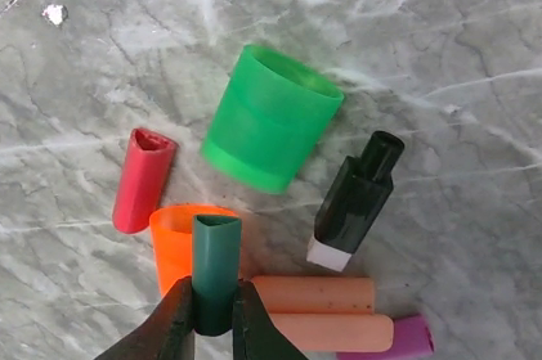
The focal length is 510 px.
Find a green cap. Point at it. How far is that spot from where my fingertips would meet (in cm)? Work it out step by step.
Where the fingertips would meet: pixel (214, 291), depth ≈ 14.9 cm
Green cap: pixel (278, 103), depth ≈ 12.0 cm
Ahead = object depth − fingertip depth = 12.0 − 14.9 = -2.9 cm
Right of the fingertips ≈ 1.6 cm
Down from the fingertips ≈ -4.8 cm
Total distance = √(ahead² + right² + down²) = √((-2.9)² + 1.6² + (-4.8)²) = 5.8 cm
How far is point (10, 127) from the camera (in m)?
0.152
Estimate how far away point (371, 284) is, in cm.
15.2
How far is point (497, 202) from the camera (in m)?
0.138
